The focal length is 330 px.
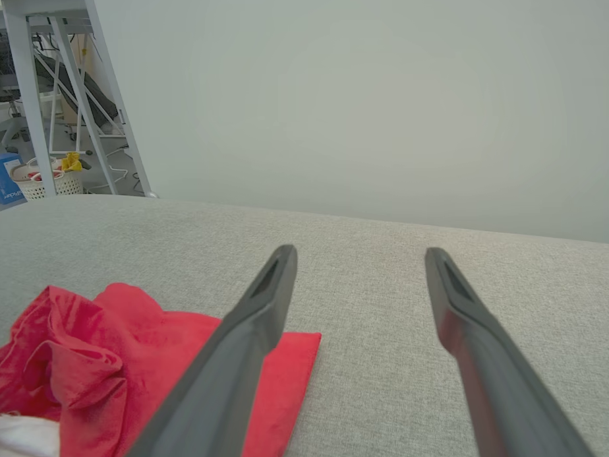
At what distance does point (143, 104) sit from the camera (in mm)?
798

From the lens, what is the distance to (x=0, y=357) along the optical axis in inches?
8.66

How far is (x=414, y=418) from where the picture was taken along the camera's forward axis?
0.205 m

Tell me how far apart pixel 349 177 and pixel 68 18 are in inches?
55.46

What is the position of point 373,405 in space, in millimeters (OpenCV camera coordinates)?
(46, 120, 216)

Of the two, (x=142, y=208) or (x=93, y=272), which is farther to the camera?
(x=142, y=208)

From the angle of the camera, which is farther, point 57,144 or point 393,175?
point 57,144

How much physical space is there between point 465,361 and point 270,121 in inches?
26.30

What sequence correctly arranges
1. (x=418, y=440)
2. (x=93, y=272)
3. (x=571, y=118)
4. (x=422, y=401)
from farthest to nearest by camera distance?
(x=571, y=118)
(x=93, y=272)
(x=422, y=401)
(x=418, y=440)

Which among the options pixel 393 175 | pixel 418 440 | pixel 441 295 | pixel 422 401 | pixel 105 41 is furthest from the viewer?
pixel 105 41

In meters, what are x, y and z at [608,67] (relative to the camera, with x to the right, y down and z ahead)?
(0.448, -0.240, 0.409)

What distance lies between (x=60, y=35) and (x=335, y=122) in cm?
132.3

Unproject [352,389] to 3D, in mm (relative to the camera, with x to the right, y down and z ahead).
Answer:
(34, 114, 227)

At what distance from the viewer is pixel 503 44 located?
0.454m

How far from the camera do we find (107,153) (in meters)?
2.303

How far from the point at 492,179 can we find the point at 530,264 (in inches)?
10.33

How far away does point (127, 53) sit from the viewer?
0.748 m

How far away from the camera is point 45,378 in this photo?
22.3cm

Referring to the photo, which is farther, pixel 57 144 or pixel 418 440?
pixel 57 144

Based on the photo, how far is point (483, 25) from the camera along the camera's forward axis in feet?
1.491

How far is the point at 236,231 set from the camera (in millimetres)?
443

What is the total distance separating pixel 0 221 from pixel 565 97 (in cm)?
90.0

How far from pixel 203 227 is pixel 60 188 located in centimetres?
137.6
